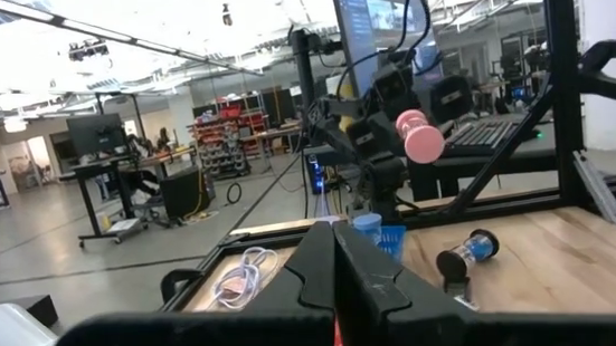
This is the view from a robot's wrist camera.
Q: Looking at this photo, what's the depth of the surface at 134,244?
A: roughly 3.84 meters
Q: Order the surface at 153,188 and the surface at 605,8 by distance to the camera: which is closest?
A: the surface at 605,8
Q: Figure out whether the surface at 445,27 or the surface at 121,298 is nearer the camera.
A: the surface at 121,298
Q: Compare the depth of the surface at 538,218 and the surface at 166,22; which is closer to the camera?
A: the surface at 538,218
